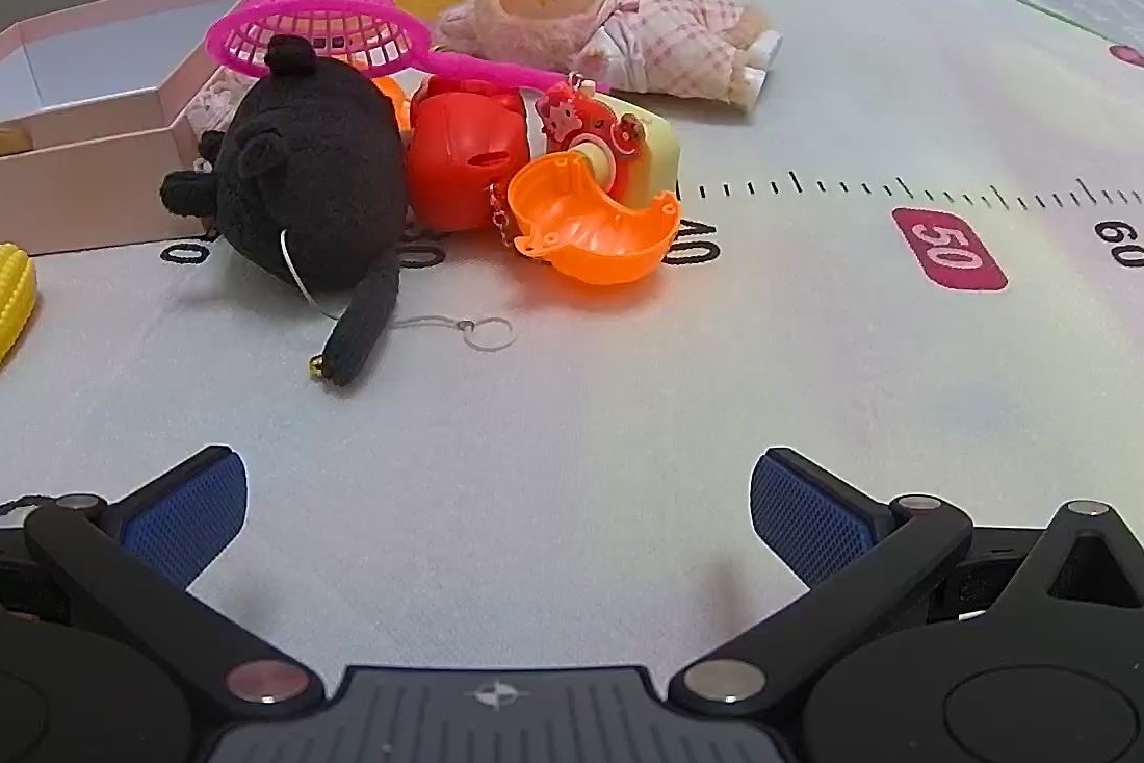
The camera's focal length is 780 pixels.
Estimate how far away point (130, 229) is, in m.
0.304
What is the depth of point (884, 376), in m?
0.211
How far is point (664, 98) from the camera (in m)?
0.377
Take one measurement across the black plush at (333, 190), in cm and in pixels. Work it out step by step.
Physical size ≈ 6.7 cm
Opposite edges: (253, 264), (399, 132)
Apparent size = √((399 − 253)² + (264 − 132)²) = 197 px
